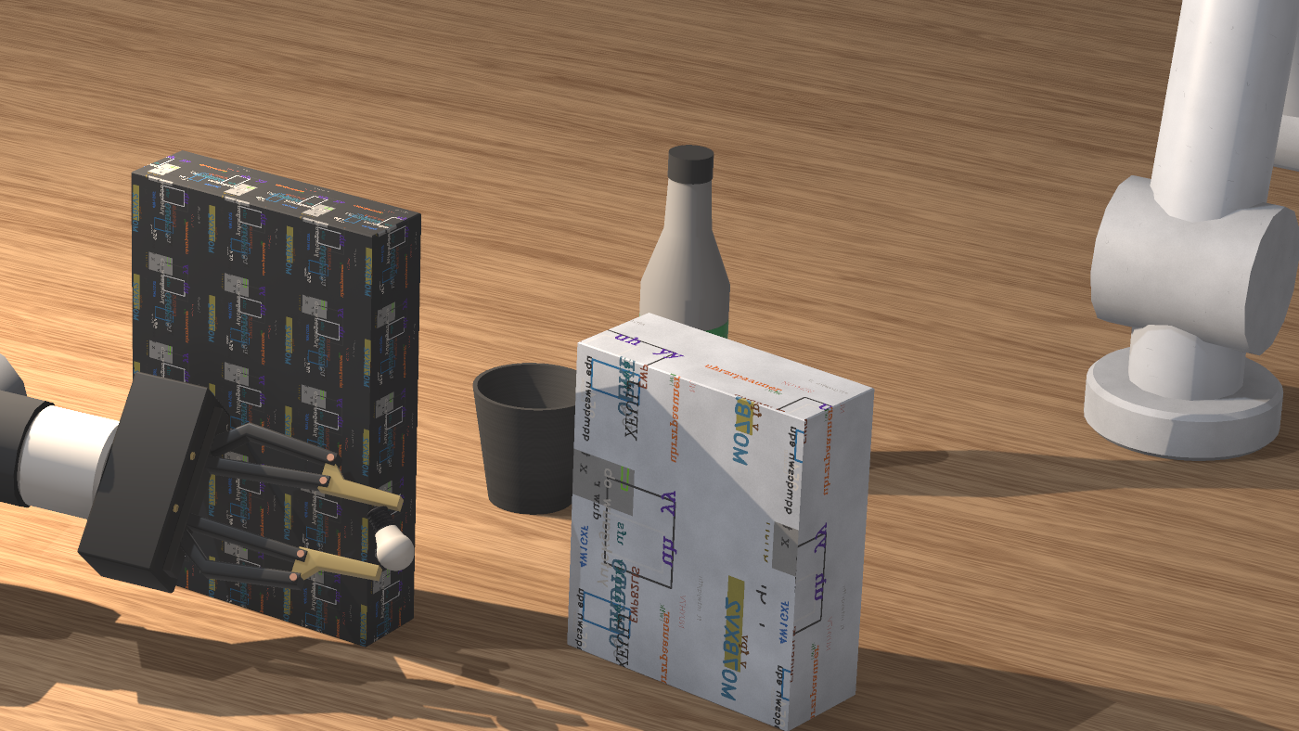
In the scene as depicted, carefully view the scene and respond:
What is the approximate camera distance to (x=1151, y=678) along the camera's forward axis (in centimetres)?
272.2

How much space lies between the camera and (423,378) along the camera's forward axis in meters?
3.125

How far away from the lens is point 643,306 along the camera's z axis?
9.614 ft

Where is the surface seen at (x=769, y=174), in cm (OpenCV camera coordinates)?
(9.7, -15.4, 354.9)

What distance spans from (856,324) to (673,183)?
39.1cm

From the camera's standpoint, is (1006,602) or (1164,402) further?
(1164,402)

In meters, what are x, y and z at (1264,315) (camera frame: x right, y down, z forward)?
(0.425, -0.034, 3.030)

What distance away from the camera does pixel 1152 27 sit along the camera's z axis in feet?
12.963

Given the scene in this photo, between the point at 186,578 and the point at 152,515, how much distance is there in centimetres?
14.1

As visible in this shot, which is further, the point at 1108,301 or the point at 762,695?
the point at 1108,301

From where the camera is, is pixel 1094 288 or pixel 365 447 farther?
pixel 1094 288

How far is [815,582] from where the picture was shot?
2.613 meters

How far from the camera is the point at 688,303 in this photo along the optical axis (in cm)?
291.0

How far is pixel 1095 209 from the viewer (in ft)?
11.495

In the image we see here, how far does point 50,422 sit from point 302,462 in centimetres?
15.5

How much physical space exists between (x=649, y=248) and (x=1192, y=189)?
0.530 meters

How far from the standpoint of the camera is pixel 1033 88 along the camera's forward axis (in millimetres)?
3778
